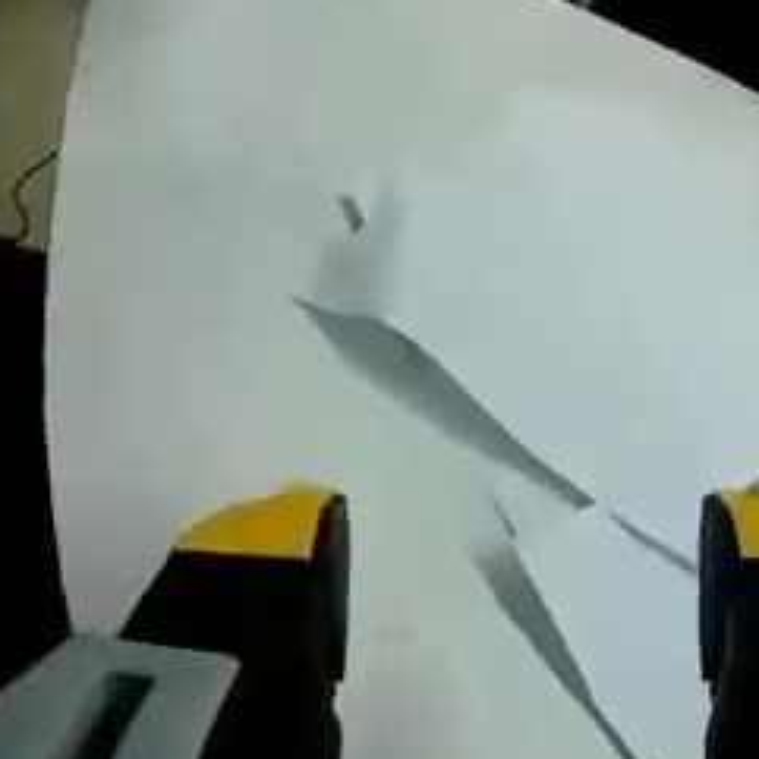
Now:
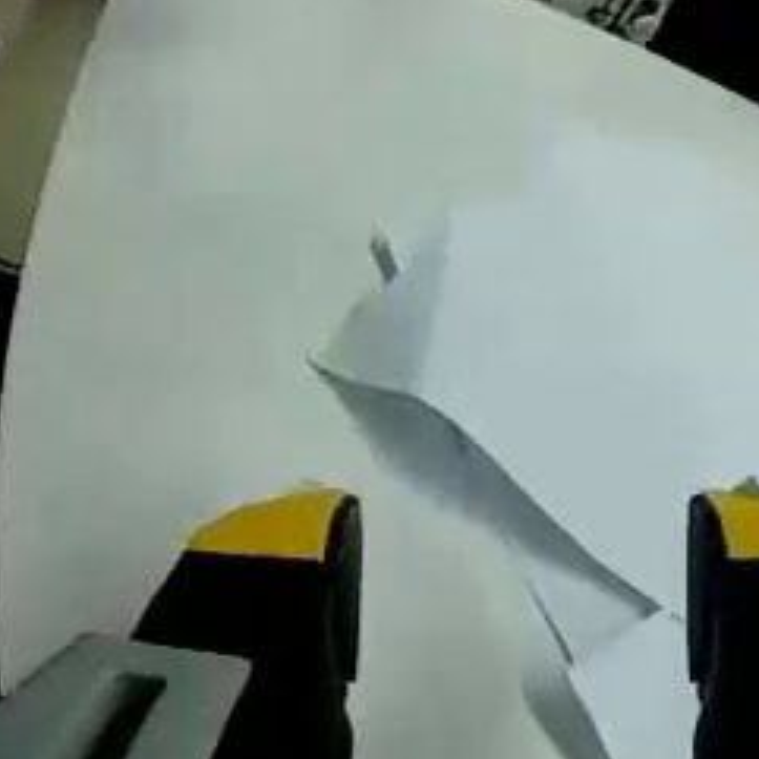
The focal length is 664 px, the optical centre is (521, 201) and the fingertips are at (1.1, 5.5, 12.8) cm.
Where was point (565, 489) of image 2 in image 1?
[509, 400]
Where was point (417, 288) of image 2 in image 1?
[384, 236]
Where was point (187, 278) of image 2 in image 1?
[187, 233]
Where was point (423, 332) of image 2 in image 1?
[392, 272]
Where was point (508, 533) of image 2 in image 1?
[461, 434]
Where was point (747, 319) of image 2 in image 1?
[683, 268]
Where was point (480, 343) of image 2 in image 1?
[438, 280]
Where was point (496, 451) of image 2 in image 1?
[452, 369]
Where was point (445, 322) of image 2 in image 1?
[411, 265]
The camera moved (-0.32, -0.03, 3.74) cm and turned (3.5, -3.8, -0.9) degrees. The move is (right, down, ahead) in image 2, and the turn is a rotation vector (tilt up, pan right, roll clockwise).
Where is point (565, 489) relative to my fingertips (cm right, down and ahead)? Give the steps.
In image 1: (509, 400)
Lens distortion: too large to triangulate
Depth by eye: about 17.6 cm
Right of the camera: about 1.2 cm
Down from the camera: about 8.2 cm
Offset = (right, down, depth) - fingertips = (1.2, 8.2, 17.6) - (1.1, 5.5, 12.8) = (0.1, 2.7, 4.8) cm
Between the fingers? no
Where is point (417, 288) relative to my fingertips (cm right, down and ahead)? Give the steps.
In image 1: (384, 236)
Lens distortion: small
Without the rotation = (384, 236) rotated by (-3.5, 3.8, 0.9) degrees = (428, 274)
Parallax in y = 274 - 288 = -14 px
Pixels from centre = 274 - 201 = 73 px
Depth = (focal length * move down - pixels from centre * move ahead) / parallax = (664 * (-0.03) - 73 * 3.74) / (-14) = (-19.92 - 273.02) / (-14) = -292.94 / (-14) = 20.9 cm
Right of the camera = (x - centre x) * depth / focal length = (417 - 521) * 20.9 / 664 = -3.3 cm
Down from the camera = (y - centre y) * depth / focal length = (288 - 201) * 20.9 / 664 = 2.7 cm
Offset = (right, down, depth) - fingertips = (-3.3, 2.7, 20.9) - (1.1, 5.5, 12.8) = (-4.4, -2.8, 8.1) cm
Between the fingers? no
